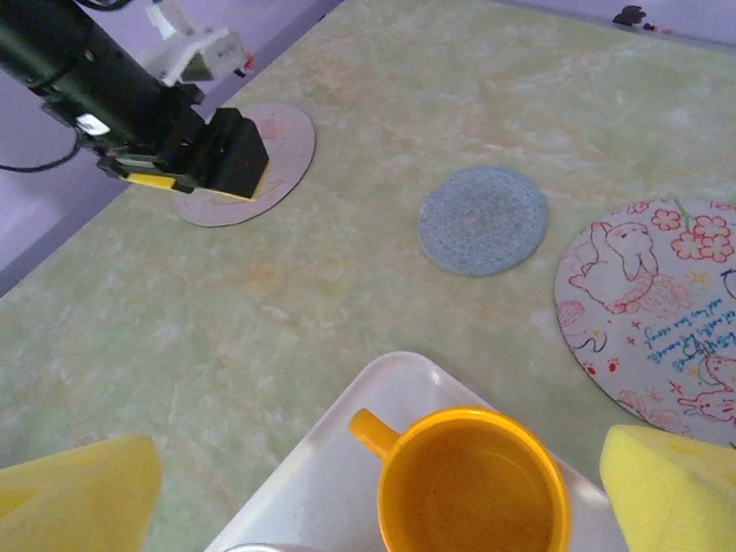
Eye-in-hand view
From the lens, the white tray @ (305, 483) is about 12.1 in away.
The distance from the camera to the cartoon-printed coaster @ (657, 322) is 11.7 in.
The depth at the blue-grey coaster @ (483, 219) is 14.7 in.
Ranking the yellow cup @ (473, 496) and the pink round coaster @ (276, 138) by depth, the farther comes out as the pink round coaster.
Point (626, 153) sits 14.6 in from the camera.
Between point (519, 167) and point (707, 250), the one more in the foreground is point (707, 250).
